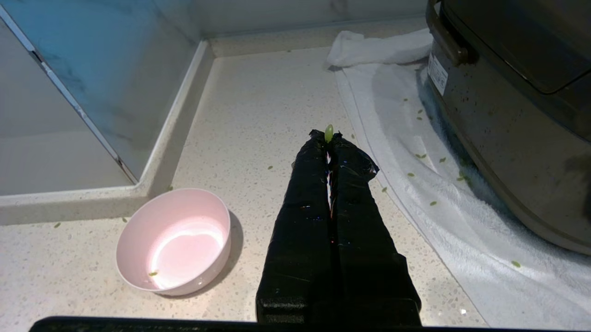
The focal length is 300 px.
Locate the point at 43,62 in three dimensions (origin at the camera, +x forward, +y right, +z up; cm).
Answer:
(24.7, -21.1, 9.1)

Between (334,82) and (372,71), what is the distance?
2.82 inches

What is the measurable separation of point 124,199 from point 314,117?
0.289 meters

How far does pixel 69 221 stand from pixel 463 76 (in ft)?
1.678

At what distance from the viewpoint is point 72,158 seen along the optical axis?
12.96 inches

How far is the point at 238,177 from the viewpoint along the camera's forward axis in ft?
1.335

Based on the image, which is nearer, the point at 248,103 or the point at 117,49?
the point at 117,49

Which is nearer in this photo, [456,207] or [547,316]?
[547,316]

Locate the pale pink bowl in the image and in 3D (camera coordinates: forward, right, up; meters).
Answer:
(173, 240), at (0.351, -0.144, -0.082)

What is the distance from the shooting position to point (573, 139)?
21.2cm

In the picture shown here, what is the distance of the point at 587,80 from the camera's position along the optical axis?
0.651 ft

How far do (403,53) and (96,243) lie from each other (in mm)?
566

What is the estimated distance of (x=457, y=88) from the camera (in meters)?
0.335

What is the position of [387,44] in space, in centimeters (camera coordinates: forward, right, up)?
(55.5, 17.2, 23.8)

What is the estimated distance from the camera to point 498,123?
0.278 metres

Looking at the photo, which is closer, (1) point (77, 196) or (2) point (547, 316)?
(2) point (547, 316)

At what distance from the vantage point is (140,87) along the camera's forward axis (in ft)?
1.249

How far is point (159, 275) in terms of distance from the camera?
1.066 ft
